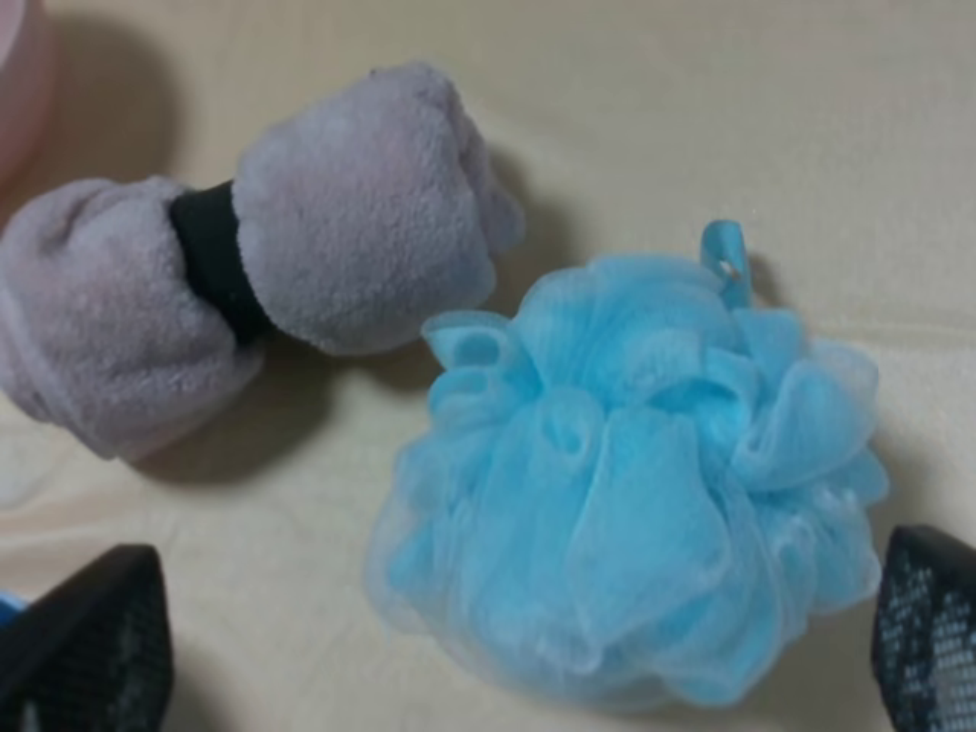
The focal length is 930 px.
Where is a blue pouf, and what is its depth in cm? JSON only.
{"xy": [641, 488], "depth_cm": 22.1}
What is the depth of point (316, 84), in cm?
42.2
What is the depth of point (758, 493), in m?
0.237
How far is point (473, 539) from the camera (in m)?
0.250
